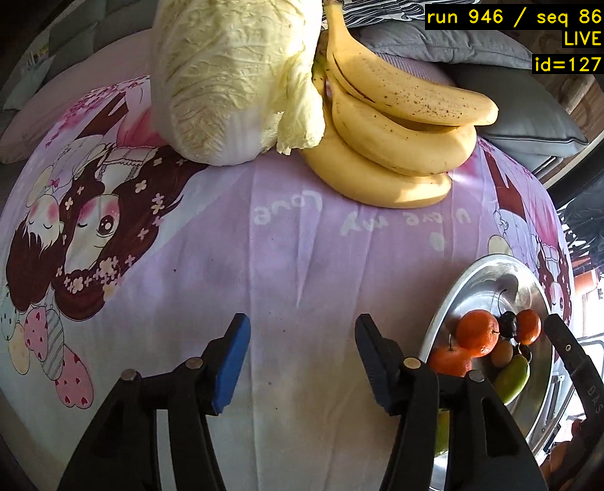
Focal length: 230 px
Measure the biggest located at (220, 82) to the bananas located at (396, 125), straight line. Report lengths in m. 0.124 m
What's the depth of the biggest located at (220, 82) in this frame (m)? 0.084 m
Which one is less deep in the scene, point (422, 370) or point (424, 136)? Point (422, 370)
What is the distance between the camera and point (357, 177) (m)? 0.166 m
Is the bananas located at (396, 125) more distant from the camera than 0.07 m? Yes
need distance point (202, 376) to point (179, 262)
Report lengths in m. 0.111 m
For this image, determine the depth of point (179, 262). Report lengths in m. 0.154 m
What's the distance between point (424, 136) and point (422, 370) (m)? 0.164 m
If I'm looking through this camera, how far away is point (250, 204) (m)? 0.171 m
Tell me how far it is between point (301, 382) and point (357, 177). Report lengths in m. 0.153 m
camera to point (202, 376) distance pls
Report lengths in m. 0.067 m
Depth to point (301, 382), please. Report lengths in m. 0.139 m
